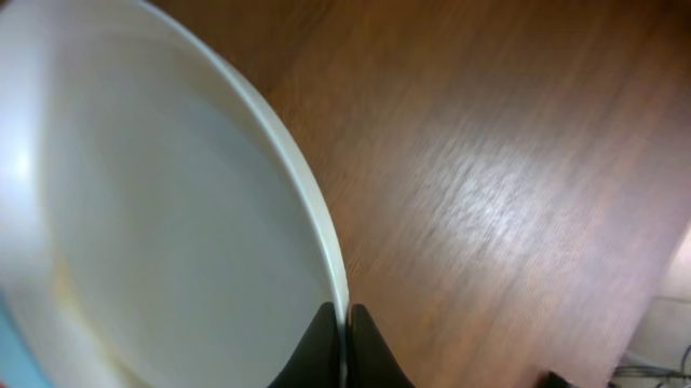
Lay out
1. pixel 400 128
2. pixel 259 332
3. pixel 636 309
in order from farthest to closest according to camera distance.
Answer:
pixel 636 309 > pixel 400 128 > pixel 259 332

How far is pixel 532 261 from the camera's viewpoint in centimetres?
25.9

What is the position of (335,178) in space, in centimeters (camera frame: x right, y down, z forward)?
(-0.5, -1.0, 23.7)

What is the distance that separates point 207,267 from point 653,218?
327mm

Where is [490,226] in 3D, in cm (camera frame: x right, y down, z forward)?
(11.2, 2.6, 26.3)

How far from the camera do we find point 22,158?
0.144 metres

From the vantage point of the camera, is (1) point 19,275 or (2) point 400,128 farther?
(2) point 400,128

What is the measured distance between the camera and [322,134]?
0.233 m

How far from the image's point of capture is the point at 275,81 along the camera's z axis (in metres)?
0.224

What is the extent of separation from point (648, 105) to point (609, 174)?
0.195 ft

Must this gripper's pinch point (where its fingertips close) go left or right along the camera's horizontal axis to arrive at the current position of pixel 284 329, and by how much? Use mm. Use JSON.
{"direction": "left", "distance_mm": 21}

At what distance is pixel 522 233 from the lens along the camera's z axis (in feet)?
0.851

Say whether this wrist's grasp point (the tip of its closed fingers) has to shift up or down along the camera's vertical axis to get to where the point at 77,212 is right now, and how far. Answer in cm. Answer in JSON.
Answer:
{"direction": "up", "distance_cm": 2.6}

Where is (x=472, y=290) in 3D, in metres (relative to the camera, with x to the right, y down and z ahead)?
(0.098, 0.074, 0.263)

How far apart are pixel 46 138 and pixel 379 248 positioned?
190 mm

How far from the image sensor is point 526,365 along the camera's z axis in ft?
0.859

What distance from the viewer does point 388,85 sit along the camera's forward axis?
0.239m

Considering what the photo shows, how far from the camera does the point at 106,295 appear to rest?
0.155 m

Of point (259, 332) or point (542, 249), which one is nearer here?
point (259, 332)

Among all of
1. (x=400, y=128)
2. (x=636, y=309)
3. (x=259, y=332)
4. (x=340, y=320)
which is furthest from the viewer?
(x=636, y=309)

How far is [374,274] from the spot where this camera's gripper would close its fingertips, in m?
0.156

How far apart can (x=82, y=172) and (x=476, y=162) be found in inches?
9.28

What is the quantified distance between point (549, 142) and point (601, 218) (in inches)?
2.95

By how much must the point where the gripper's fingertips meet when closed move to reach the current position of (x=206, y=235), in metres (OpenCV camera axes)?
(-0.049, -0.019, 0.032)

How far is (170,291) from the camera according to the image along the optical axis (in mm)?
143

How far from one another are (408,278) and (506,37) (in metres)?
0.188

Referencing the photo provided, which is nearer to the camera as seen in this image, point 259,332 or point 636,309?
point 259,332
